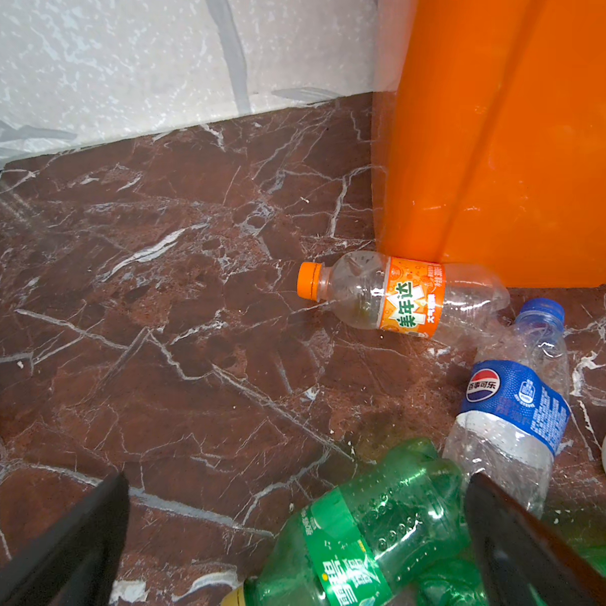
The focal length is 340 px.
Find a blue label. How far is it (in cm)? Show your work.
Position in the image: (507, 392)
Opposite edges: (509, 421), (533, 370)
Span in the image = √((533 - 509)² + (421 - 370)²) = 56 px
True span ≈ 3.8 cm
Depth = focal length · true span / span in the image = 340 · 3.8 / 56 = 23.1 cm
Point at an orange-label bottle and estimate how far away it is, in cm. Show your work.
Position in the image: (416, 279)
Opposite edges: (408, 332), (418, 261)
Span in the image = √((418 - 408)² + (332 - 261)²) = 72 px
True span ≈ 5.2 cm
Depth = focal length · true span / span in the image = 340 · 5.2 / 72 = 24.6 cm
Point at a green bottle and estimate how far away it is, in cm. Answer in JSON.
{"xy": [356, 546], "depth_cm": 18.5}
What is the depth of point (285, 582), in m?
0.192
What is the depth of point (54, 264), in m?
0.377
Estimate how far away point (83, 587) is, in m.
0.080
